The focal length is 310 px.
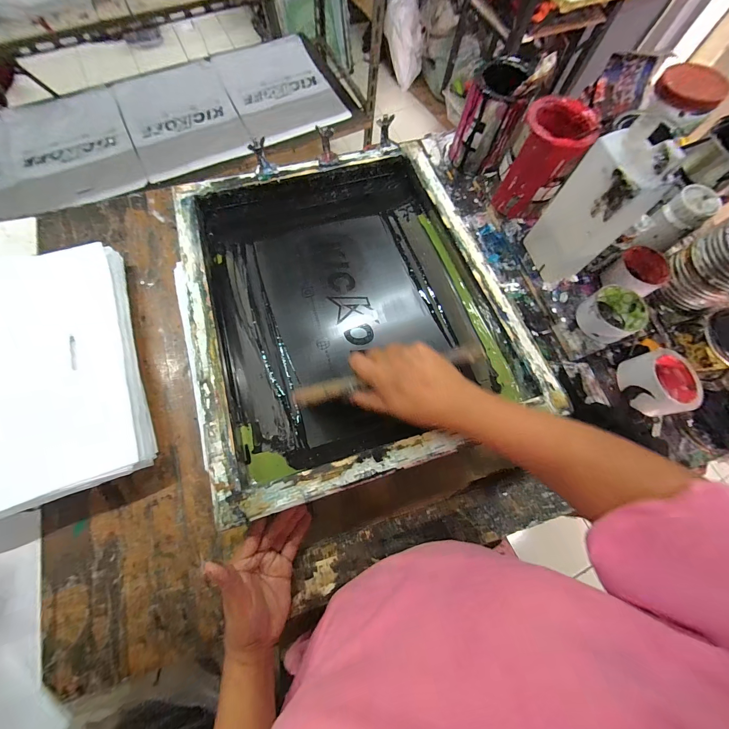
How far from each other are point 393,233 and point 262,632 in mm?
604

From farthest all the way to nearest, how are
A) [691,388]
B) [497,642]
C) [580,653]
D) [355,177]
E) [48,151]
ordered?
[48,151] > [355,177] > [691,388] > [497,642] > [580,653]

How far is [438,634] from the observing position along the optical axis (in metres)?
0.233

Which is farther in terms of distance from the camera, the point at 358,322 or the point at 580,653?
the point at 358,322

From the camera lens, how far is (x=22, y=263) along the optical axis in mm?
559

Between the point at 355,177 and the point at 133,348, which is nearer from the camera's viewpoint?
the point at 133,348

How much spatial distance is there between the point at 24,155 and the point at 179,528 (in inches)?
57.01

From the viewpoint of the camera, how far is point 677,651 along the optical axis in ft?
0.552

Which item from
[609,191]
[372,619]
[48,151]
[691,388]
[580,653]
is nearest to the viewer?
[580,653]

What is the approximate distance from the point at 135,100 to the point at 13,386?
1.270 metres

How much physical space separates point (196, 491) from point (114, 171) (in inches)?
48.69

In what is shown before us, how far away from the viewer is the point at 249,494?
36.3 centimetres

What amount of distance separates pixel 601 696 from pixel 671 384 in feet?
1.630

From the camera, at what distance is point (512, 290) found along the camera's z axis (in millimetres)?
563

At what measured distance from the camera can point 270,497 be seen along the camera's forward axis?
0.362 meters

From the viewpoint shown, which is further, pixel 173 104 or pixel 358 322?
pixel 173 104

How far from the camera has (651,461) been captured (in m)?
0.287

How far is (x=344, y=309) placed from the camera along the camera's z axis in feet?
1.679

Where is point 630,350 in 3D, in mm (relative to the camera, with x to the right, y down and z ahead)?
(439, -23, 520)

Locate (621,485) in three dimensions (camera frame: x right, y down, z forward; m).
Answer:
(0.235, 0.110, 0.288)

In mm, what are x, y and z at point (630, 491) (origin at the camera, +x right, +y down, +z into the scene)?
(240, 114, 284)

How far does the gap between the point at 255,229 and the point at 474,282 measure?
0.391 meters

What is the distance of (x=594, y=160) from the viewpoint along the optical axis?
0.409m
